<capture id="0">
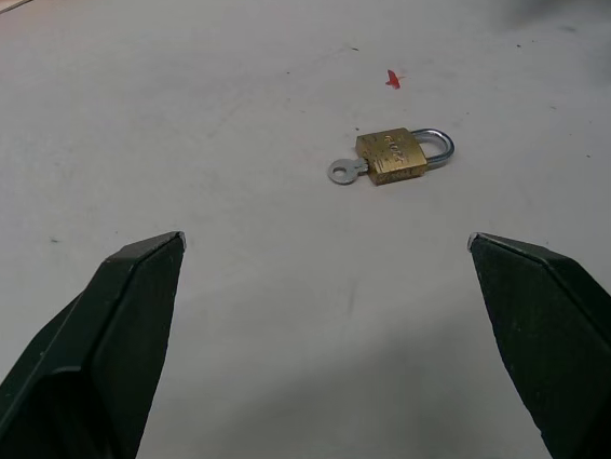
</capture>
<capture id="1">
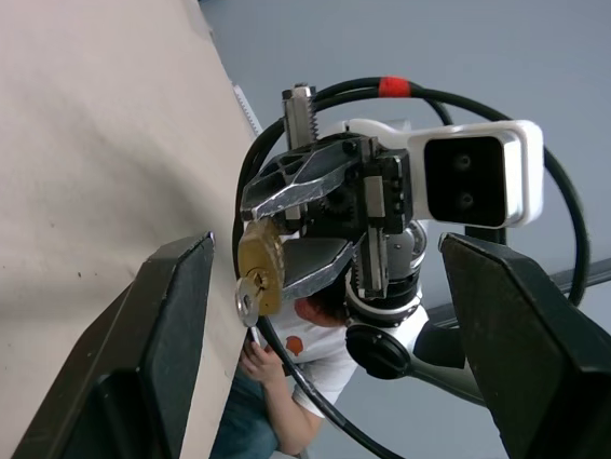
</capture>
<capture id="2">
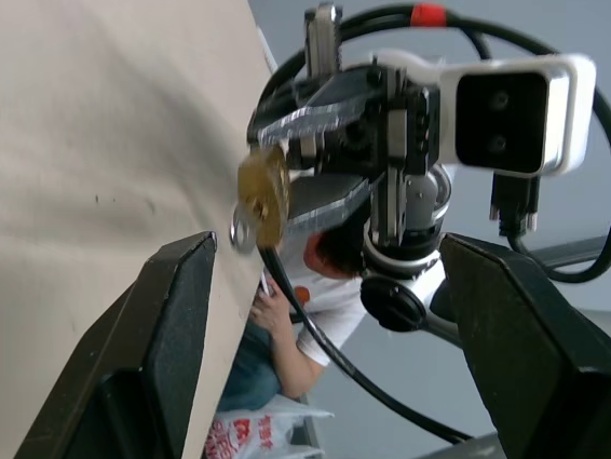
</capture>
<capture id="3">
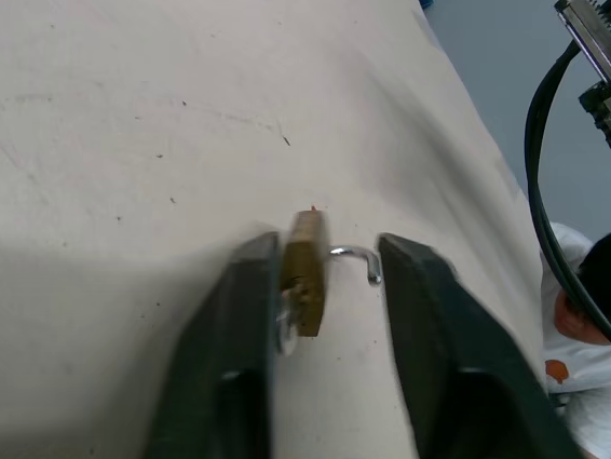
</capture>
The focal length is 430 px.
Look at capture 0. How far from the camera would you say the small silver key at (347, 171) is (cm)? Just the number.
17.3
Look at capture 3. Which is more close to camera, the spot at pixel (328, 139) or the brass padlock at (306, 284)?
brass padlock at (306, 284)
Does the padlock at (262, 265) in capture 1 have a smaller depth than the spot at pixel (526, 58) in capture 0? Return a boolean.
True
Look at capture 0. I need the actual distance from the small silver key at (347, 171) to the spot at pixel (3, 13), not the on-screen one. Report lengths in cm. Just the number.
23.2
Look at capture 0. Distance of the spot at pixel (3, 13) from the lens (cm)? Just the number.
24.0
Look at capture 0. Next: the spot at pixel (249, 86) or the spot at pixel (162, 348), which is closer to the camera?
spot at pixel (162, 348)
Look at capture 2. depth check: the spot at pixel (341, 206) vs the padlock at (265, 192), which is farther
spot at pixel (341, 206)
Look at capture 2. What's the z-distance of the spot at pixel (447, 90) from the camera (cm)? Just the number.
17.5
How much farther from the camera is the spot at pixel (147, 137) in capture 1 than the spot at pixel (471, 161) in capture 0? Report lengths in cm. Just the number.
10.0
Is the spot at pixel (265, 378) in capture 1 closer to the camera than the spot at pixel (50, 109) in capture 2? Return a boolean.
False
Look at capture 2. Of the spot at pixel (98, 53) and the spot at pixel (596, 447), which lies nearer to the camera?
spot at pixel (596, 447)
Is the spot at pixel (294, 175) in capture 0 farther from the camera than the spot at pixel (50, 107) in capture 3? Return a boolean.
True
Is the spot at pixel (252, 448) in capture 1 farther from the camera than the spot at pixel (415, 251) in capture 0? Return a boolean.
True
